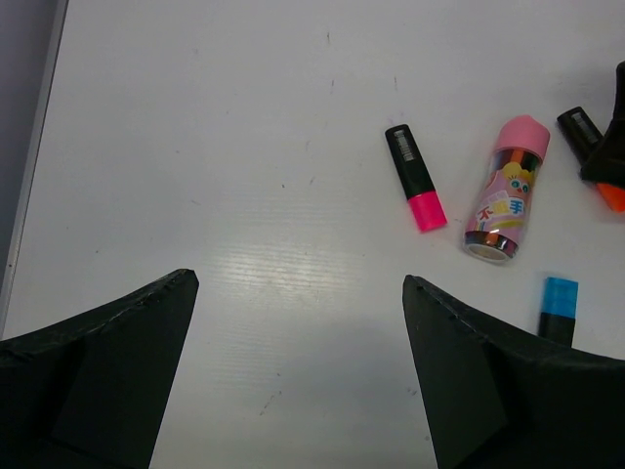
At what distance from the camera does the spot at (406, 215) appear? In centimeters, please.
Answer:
Its depth is about 36.3 centimeters.
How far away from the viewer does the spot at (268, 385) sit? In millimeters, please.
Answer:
341 millimeters.
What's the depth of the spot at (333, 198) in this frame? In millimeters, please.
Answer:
Roughly 369 millimeters.
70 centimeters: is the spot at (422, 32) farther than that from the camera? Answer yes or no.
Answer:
No
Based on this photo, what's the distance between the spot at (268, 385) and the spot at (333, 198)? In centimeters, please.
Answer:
Approximately 18.2 centimeters.
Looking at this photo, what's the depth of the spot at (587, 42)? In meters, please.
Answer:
Depth: 0.384 meters.
